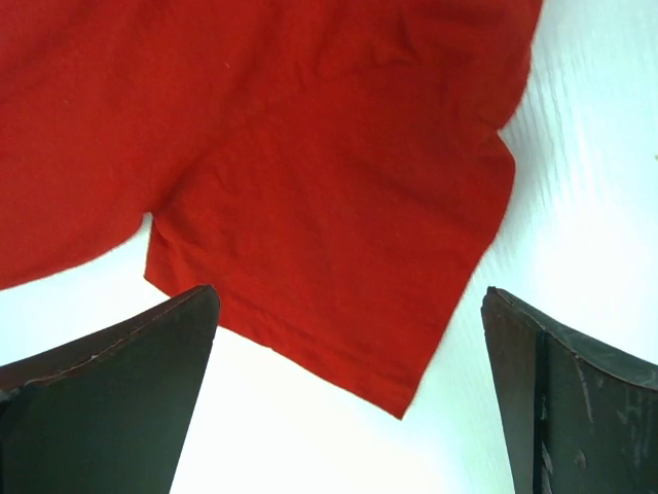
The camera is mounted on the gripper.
Can you confirm the jaws are lined up with the red t-shirt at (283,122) to within 20 mm?
nope
In the direction the gripper is pointing, how far off is the red sleeve?
68 mm
How far is the red t-shirt beyond where the jaws currently end, along the gripper axis?
96 mm
